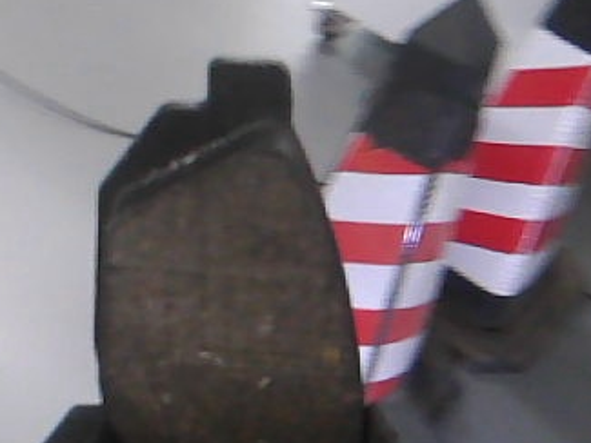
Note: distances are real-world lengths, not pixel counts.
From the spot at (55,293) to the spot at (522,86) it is 0.80m.
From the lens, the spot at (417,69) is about 1.00m away.
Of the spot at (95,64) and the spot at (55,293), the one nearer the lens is the spot at (55,293).
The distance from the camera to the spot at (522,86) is 1.35m.
